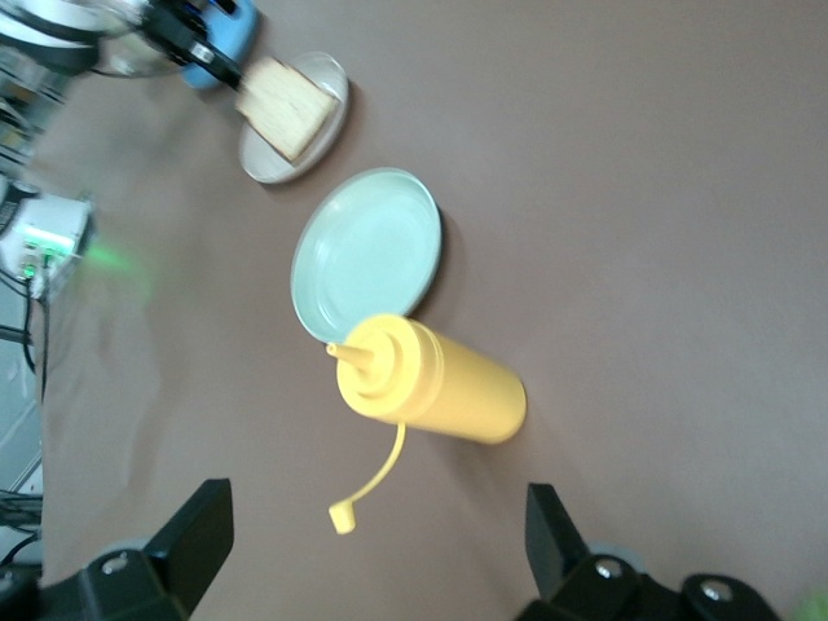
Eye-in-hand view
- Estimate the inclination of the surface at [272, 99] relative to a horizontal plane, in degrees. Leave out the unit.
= 12
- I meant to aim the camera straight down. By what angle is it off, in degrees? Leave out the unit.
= 39
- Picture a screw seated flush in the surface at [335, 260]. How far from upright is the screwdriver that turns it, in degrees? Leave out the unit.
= 3
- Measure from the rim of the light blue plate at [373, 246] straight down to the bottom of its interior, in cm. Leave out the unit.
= 1.6
